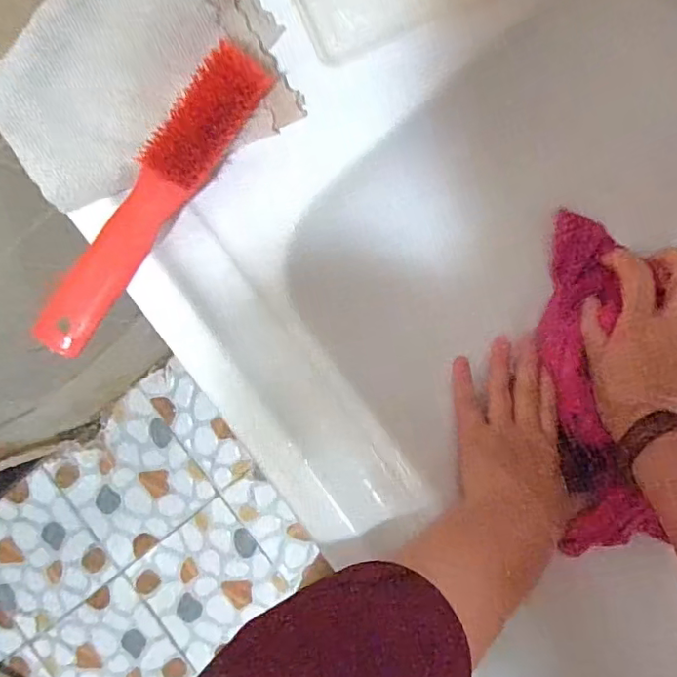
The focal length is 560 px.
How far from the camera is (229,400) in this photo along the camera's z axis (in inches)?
13.38

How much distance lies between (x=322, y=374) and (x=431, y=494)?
0.343 feet

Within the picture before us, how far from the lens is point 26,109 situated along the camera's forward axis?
1.059 feet

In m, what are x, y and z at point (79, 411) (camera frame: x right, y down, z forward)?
(-0.547, 0.154, 1.187)

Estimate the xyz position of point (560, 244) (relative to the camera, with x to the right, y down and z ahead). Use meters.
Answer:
(0.176, -0.075, 0.446)

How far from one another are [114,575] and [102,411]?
14.86 inches

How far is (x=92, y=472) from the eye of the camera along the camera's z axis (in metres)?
1.29

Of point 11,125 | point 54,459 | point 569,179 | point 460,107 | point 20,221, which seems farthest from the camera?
point 54,459

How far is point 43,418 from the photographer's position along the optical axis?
1.09m

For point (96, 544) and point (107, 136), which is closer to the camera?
point (107, 136)

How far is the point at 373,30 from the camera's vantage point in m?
0.35

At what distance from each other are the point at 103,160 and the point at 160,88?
0.183 feet

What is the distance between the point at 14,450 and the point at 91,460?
0.26m

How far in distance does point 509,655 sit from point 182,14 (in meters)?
0.44

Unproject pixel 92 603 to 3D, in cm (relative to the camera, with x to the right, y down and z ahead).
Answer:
(-56.3, 60.6, 128.5)

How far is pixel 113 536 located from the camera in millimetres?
1273

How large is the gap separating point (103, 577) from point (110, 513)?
15.0 cm

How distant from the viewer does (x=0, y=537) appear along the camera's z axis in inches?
53.05

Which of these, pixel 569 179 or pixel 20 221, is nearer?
pixel 569 179

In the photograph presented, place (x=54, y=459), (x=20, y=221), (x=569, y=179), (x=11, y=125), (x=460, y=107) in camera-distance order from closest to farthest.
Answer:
1. (x=11, y=125)
2. (x=460, y=107)
3. (x=569, y=179)
4. (x=20, y=221)
5. (x=54, y=459)

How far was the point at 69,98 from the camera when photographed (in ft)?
1.07

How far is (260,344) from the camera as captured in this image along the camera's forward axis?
0.35m
